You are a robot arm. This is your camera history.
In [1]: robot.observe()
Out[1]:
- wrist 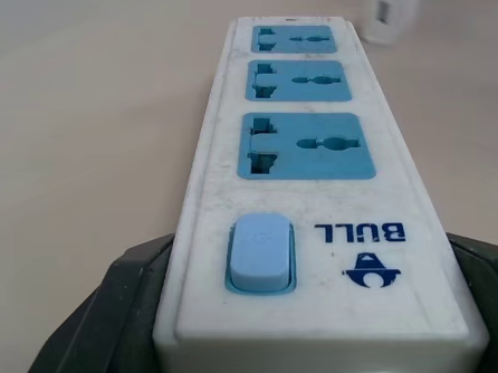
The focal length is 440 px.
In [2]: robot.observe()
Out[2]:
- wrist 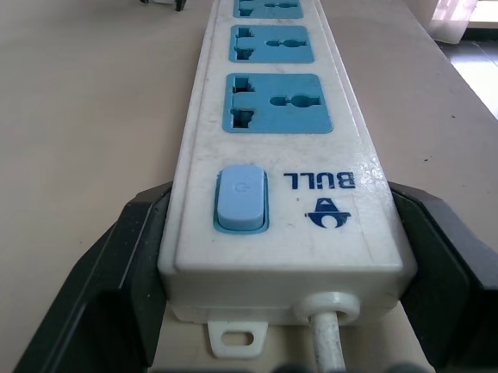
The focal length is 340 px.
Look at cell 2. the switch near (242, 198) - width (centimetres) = 1
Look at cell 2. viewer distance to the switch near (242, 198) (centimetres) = 8
